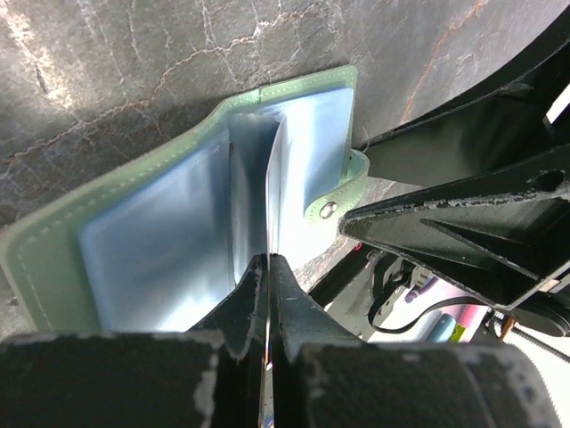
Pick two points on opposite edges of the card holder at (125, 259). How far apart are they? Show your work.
Actual size ≈ 15.0 cm
Opposite edges: (28, 315), (349, 133)
Apparent size = √((349 − 28)² + (315 − 133)²) = 369 px
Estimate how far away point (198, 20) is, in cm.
11.6
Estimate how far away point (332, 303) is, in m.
0.280
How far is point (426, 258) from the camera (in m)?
0.173
